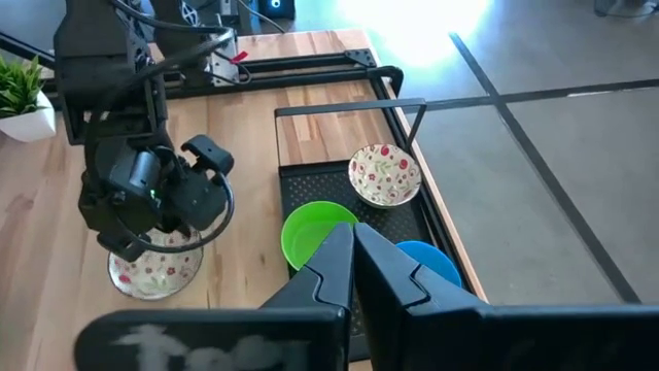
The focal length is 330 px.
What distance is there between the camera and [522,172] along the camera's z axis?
5.590 feet

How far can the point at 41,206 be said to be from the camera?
0.534m

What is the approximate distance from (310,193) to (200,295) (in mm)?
231

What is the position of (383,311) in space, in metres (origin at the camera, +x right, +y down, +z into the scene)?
(0.012, 0.028, 0.074)

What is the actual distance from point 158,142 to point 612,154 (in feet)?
7.499

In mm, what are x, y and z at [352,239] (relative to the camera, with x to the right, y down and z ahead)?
(7, 15, 92)

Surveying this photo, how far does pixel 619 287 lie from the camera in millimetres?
1405

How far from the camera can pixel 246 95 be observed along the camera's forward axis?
69.9 centimetres

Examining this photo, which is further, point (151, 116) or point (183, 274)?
point (183, 274)

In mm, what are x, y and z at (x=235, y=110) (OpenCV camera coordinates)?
(-186, -146, 675)

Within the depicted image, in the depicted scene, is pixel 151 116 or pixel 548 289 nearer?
pixel 151 116

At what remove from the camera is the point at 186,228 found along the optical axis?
0.440 m

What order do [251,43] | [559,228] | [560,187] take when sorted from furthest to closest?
[560,187] > [559,228] > [251,43]

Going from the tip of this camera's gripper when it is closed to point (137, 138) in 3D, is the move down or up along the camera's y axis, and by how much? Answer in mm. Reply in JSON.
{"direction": "up", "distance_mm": 60}

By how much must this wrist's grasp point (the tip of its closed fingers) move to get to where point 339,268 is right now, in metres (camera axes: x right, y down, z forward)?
(-0.008, 0.000, -0.036)

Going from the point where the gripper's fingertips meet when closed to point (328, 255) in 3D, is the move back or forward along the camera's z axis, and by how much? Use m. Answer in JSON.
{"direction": "back", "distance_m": 0.029}

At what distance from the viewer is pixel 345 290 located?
64mm

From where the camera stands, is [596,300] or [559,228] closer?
[596,300]

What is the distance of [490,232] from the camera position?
1.500m

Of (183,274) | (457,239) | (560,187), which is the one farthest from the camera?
(560,187)

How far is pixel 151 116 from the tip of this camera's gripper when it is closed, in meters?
0.268

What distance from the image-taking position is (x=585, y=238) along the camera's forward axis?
1520mm

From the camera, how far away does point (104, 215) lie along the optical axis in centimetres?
29.2

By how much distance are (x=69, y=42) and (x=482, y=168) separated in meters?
1.733

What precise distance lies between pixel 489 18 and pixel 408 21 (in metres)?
0.653

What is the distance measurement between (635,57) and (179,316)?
329.2 centimetres

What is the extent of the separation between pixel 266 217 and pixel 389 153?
235mm
